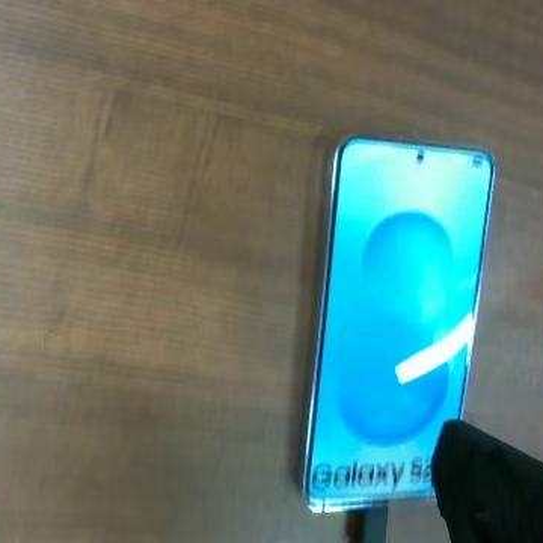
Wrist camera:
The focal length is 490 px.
Along the approach axis only, how far from the fingertips to the phone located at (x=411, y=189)? 11.3 cm
does the gripper need to shift right to line up with the phone Yes
vertical distance from gripper axis to the phone (tool frame)? Up by 1.8 cm
